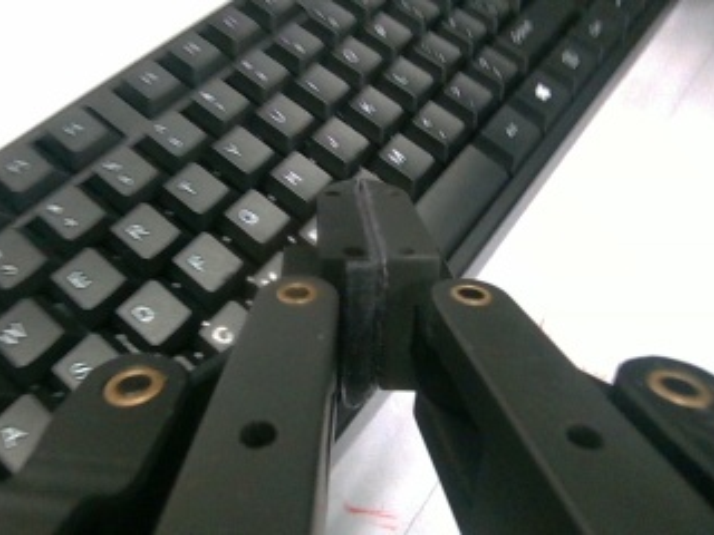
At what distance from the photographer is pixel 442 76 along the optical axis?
171 millimetres

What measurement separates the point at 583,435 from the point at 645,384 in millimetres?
15

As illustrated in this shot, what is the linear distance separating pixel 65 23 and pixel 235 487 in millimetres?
211

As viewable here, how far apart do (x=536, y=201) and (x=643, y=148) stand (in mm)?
57

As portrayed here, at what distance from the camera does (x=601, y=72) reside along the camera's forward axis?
0.625ft

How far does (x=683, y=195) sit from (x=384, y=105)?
0.391 feet

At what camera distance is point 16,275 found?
0.114 meters

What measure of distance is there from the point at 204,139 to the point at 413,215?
7.7 centimetres

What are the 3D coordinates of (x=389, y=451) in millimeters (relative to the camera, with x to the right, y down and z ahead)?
(8, 49, 130)

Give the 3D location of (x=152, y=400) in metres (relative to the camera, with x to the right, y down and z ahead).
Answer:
(-0.026, 0.017, 0.059)

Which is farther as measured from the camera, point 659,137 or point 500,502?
point 659,137

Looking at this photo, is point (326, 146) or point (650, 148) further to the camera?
point (650, 148)

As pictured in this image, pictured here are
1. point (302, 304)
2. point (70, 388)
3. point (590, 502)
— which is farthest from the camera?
point (70, 388)

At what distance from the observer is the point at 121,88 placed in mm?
148

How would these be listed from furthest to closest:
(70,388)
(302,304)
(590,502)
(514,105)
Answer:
(514,105)
(70,388)
(302,304)
(590,502)

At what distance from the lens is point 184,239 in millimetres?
129

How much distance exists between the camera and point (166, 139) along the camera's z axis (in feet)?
0.455

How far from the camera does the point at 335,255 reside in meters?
0.084

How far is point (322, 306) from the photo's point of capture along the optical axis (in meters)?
0.074

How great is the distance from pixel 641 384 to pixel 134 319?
0.104 m

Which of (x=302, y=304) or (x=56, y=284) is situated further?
(x=56, y=284)

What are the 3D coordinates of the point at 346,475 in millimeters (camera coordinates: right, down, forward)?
(-3, 54, 125)

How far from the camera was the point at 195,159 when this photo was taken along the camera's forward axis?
0.142 meters
